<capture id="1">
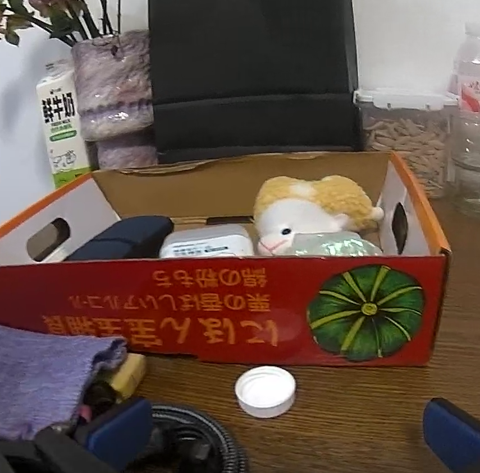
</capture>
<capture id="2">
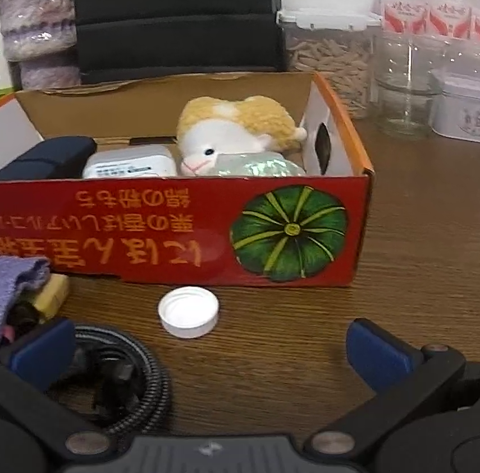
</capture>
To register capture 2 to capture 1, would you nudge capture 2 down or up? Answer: down
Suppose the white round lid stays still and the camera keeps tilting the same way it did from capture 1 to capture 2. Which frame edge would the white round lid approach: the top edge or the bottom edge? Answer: the top edge
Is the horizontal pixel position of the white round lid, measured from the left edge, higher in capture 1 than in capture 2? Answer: yes
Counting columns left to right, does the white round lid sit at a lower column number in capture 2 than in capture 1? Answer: yes
